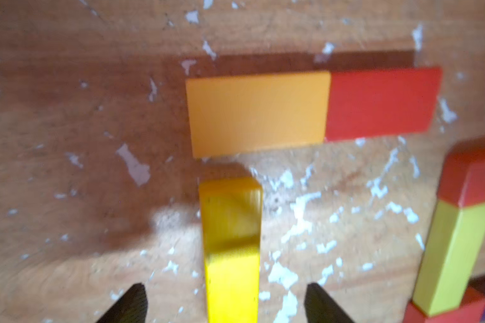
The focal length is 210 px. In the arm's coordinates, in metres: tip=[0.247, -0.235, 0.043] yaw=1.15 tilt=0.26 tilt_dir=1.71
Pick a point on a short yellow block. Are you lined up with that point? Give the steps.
Short yellow block: pixel (230, 259)
Where the gripper would land: (217, 270)
Error right in the picture: about 0.006 m
Error up in the picture: about 0.005 m
Picture right, in the arm's axes = (cos(yaw), sin(yaw)) = (cos(1.15), sin(1.15)) = (0.408, 0.913)
Picture up, in the arm's axes = (-sin(yaw), cos(yaw)) = (-0.913, 0.408)
Move = error right * picture right + error up * picture up = 0.006 * (0.408, 0.913) + 0.005 * (-0.913, 0.408) = (-0.002, 0.008) m
Goal = tip + move = (0.247, -0.235) + (-0.002, 0.008) = (0.245, -0.227) m
Distance to move = sqrt((-0.002)^2 + 0.008^2) = 0.008 m
Lined up (within 0.02 m)? 0.008 < 0.02, so yes
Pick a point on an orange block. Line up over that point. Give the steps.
Orange block: pixel (258, 113)
Where the gripper would land: (217, 270)
Error right in the picture: about 0.018 m
Error up in the picture: about 0.072 m
Picture right, in the arm's axes = (cos(yaw), sin(yaw)) = (cos(1.15), sin(1.15)) = (0.408, 0.913)
Picture up, in the arm's axes = (-sin(yaw), cos(yaw)) = (-0.913, 0.408)
Move = error right * picture right + error up * picture up = 0.018 * (0.408, 0.913) + 0.072 * (-0.913, 0.408) = (-0.058, 0.046) m
Goal = tip + move = (0.247, -0.235) + (-0.058, 0.046) = (0.189, -0.189) m
Distance to move = sqrt((-0.058)^2 + 0.046^2) = 0.074 m
Lined up to begin with (within 0.02 m)? 0.074 >= 0.02, so no
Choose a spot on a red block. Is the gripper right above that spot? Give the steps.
Red block: pixel (380, 103)
Where the gripper would land: (217, 270)
Error right in the picture: about 0.077 m
Error up in the picture: about 0.075 m
Picture right, in the arm's axes = (cos(yaw), sin(yaw)) = (cos(1.15), sin(1.15)) = (0.408, 0.913)
Picture up, in the arm's axes = (-sin(yaw), cos(yaw)) = (-0.913, 0.408)
Move = error right * picture right + error up * picture up = 0.077 * (0.408, 0.913) + 0.075 * (-0.913, 0.408) = (-0.037, 0.101) m
Goal = tip + move = (0.247, -0.235) + (-0.037, 0.101) = (0.210, -0.134) m
Distance to move = sqrt((-0.037)^2 + 0.101^2) = 0.108 m
Lined up (within 0.02 m)? 0.108 >= 0.02, so no
